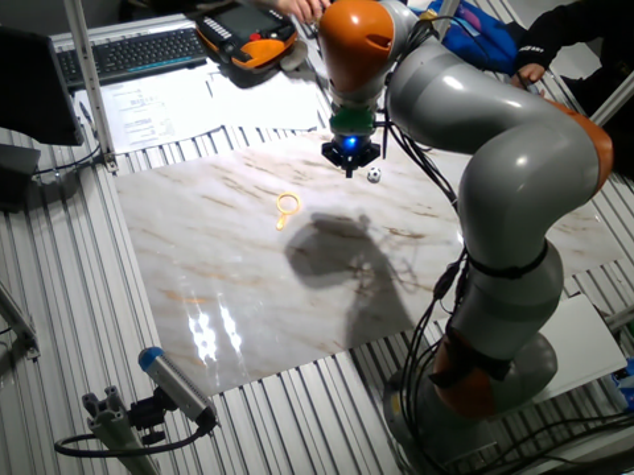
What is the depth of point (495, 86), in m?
0.85
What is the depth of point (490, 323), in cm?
90.2
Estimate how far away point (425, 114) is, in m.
0.87
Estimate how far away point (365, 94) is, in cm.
107.9
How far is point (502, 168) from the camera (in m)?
0.74
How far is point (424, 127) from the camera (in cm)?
87.7
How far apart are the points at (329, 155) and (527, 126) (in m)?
0.54
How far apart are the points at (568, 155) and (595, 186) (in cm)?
6.6
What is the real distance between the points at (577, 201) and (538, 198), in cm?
7.1
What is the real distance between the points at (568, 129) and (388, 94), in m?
0.26
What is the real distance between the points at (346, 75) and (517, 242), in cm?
42.7
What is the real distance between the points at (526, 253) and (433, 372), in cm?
29.1
